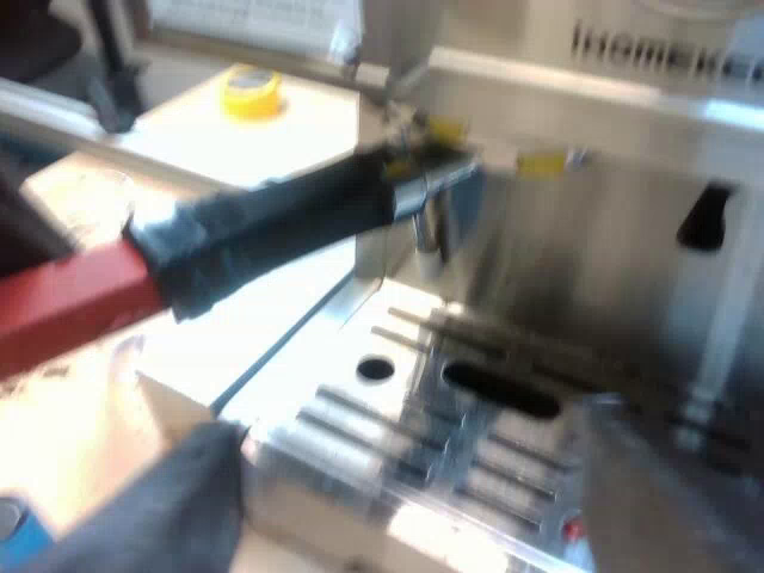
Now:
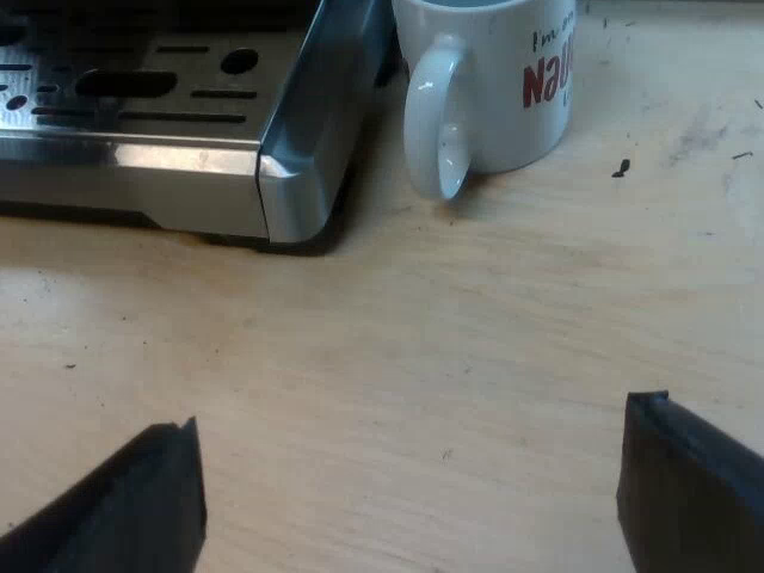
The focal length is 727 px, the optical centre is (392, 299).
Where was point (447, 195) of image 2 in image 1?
out of view
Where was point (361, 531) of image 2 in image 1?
out of view
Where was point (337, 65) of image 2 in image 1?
out of view
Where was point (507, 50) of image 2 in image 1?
out of view
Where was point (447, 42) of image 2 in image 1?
out of view
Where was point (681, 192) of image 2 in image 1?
out of view
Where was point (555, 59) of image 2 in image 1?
out of view
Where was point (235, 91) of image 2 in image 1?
out of view
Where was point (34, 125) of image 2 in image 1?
out of view
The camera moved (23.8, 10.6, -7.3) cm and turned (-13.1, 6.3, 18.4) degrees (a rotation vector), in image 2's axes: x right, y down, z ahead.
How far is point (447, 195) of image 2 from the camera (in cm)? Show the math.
Same point in image 1: out of view, so can't triangulate
Depth ≈ 33.3 cm
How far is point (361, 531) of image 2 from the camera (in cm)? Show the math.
Same point in image 1: out of view, so can't triangulate
Depth ≈ 27.7 cm
